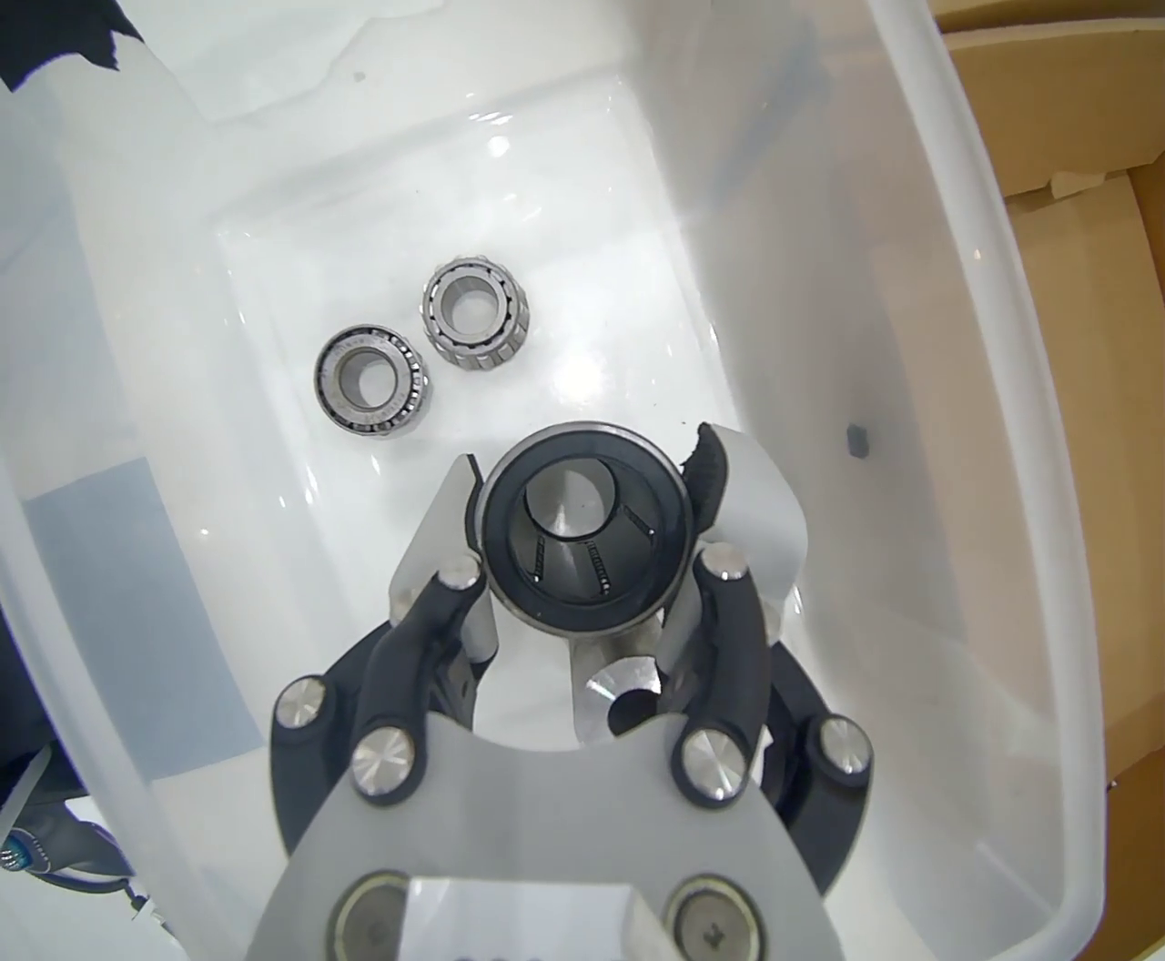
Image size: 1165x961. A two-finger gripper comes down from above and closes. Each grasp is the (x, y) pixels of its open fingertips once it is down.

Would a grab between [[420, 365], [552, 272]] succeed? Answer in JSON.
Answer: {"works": false, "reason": "blocked"}

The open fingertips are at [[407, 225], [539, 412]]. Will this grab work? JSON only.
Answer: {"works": true}

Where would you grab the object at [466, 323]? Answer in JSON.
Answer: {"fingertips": [[473, 238], [478, 400]]}

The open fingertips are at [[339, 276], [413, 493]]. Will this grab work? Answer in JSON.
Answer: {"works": true}

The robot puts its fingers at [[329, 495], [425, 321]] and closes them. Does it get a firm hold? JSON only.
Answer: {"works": false, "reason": "blocked"}

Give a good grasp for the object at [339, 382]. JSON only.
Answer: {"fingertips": [[379, 453], [382, 312]]}

